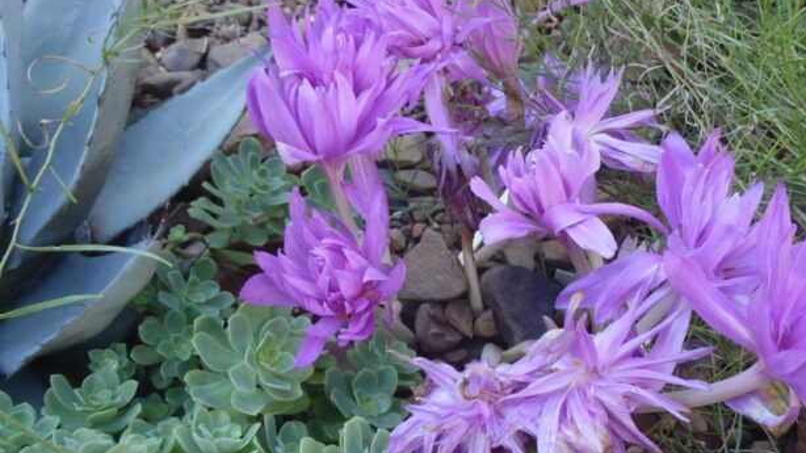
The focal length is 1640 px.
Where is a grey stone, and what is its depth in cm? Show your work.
Pixel: (517, 301)
Endpoints: (495, 268), (541, 335)
Size in pixels = √((541 - 495)² + (335 - 268)²) = 81 px
Real size ≈ 4.4 cm
Distance = focal length × real size / size in pixels = 1640 × 4.4 / 81 = 89.1 cm
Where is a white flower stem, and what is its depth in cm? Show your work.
Pixel: (722, 389)
Endpoints: (674, 401), (768, 376)
Size in pixels = √((768 - 674)² + (401 - 376)²) = 97 px
Real size ≈ 4.1 cm
Distance = focal length × real size / size in pixels = 1640 × 4.1 / 97 = 69.3 cm
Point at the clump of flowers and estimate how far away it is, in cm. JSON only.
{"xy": [548, 197], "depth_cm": 73.0}
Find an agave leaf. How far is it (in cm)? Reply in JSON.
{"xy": [80, 62], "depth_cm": 90.2}
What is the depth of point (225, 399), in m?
0.783
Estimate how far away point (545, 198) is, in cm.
73.0
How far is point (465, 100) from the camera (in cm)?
84.1
